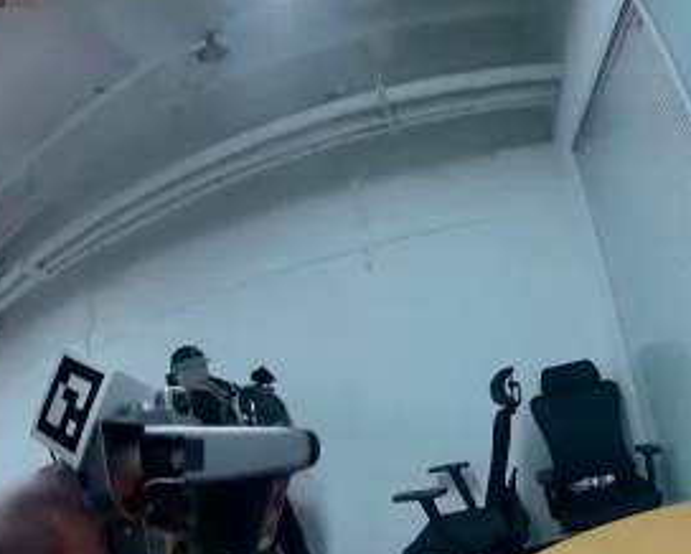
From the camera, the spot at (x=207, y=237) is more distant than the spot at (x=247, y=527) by 2.8 m.
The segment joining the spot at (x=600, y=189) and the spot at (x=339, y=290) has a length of 1.6 m.
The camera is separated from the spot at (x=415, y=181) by 2.6 m.
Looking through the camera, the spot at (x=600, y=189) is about 1.7 m away.
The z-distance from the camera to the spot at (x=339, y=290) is 2.6 m.
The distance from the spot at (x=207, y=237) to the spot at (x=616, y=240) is 2.7 m.
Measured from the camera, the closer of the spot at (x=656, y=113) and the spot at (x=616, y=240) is the spot at (x=656, y=113).
